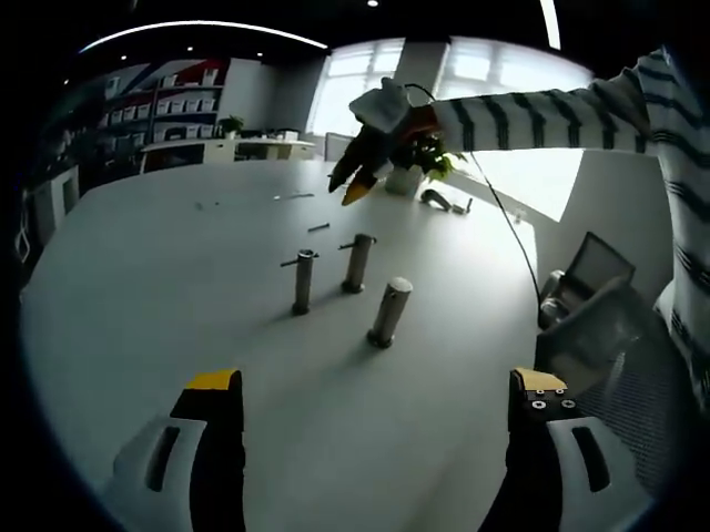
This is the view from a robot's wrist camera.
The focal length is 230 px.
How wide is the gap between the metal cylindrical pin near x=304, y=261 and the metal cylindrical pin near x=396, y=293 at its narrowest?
around 0.061 meters

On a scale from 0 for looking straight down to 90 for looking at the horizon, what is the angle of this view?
around 60 deg

